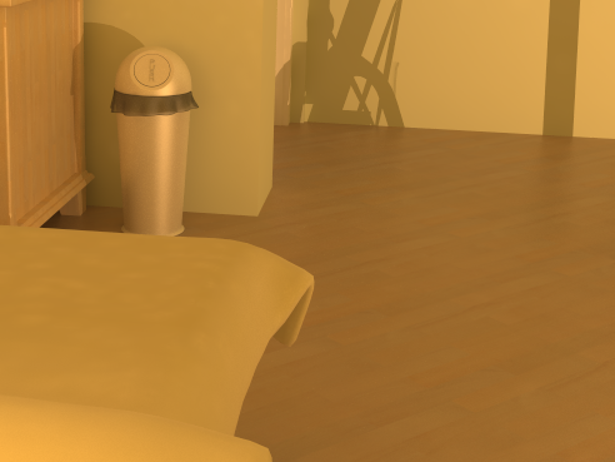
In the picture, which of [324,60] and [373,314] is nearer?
[373,314]

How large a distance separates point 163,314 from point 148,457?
1.47 ft

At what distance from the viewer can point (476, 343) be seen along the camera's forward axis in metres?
2.53

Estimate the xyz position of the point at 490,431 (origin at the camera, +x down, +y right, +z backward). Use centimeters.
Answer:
(38, 35, -214)

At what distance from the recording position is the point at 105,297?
5.15ft

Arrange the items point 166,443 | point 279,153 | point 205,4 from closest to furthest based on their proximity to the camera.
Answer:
1. point 166,443
2. point 205,4
3. point 279,153

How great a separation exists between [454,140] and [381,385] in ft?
7.58

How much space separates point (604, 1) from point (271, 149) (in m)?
1.68

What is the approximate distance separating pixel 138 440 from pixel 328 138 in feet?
11.2

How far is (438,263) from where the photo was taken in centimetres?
304

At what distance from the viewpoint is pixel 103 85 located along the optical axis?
10.9 ft

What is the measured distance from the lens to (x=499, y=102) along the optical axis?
15.2 ft

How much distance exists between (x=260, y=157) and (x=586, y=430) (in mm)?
1515

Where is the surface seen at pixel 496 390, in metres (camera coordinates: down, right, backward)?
(0.32, 0.39, -2.31)

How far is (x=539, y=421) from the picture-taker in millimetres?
2189

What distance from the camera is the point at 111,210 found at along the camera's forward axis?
3394 millimetres

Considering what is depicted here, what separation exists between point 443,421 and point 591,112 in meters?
2.73

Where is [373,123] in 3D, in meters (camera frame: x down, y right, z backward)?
(-0.46, 0.28, -4.70)

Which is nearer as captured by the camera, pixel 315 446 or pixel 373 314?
pixel 315 446

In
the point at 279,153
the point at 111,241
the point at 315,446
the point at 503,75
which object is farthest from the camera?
the point at 503,75

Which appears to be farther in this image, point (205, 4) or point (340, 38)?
point (340, 38)

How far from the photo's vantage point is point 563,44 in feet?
14.8

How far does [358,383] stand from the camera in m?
2.31
